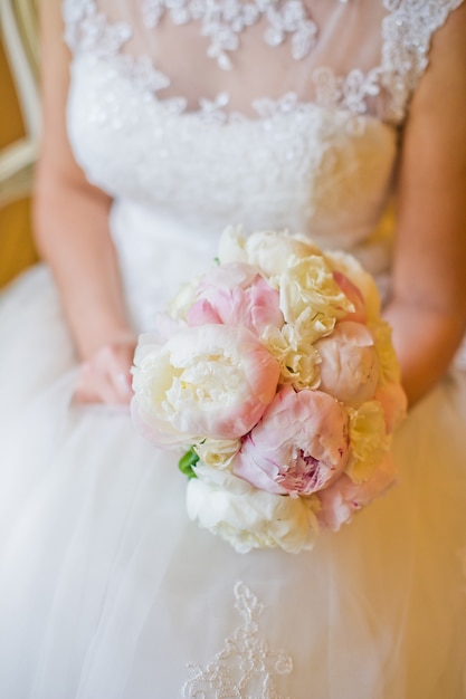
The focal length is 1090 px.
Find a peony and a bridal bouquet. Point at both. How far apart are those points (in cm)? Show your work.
Peony: pixel (202, 384), depth ~ 76.1 cm
Bridal bouquet: pixel (273, 391), depth ~ 76.9 cm
Gap in the image plane ~ 5.0 cm
Depth gap = 76.9 - 76.1 = 0.8 cm
Total distance = sqrt(gap in the image plane**2 + depth gap**2) = sqrt(5.0**2 + 0.8**2) = 5.1 cm
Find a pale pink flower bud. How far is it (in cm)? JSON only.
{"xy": [295, 444], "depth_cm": 76.4}
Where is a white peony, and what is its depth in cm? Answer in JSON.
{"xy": [250, 514], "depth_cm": 81.7}
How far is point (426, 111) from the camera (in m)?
1.041
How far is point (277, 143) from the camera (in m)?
1.064
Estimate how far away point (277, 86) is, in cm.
107.7
